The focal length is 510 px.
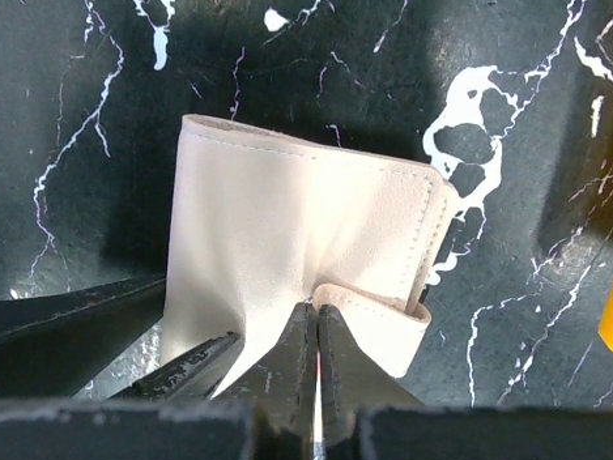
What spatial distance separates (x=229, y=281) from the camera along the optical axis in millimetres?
154

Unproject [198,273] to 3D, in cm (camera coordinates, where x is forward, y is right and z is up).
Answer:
(15.5, -3.3, -1.3)

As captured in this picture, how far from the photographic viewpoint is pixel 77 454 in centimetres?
3.3

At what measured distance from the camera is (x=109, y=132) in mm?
156

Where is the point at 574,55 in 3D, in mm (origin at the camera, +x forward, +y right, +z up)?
(133, 70, 46)

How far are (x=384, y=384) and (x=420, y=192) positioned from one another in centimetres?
6.7

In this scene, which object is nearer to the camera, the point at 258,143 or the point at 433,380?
the point at 258,143

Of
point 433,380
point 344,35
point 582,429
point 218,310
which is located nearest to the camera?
point 582,429

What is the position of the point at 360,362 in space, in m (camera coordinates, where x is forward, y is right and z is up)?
(0.097, 0.010, -0.026)

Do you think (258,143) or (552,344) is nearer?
(258,143)

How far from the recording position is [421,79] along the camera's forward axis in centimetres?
14.0

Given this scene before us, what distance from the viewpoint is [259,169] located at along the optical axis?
0.143m

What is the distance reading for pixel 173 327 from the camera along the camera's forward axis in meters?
0.166

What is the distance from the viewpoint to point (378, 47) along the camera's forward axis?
13.8 cm

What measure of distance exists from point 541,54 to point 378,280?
7.5 cm

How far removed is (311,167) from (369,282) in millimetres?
38

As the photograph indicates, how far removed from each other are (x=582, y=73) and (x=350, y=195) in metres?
0.069

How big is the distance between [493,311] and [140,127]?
12.5cm

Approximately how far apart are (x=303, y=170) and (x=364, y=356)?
59 millimetres

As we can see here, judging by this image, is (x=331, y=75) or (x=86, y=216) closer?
(x=331, y=75)

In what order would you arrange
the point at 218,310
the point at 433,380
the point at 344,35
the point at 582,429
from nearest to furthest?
the point at 582,429 < the point at 344,35 < the point at 218,310 < the point at 433,380

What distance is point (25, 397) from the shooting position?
14.1 centimetres

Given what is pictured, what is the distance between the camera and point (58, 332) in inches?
5.30
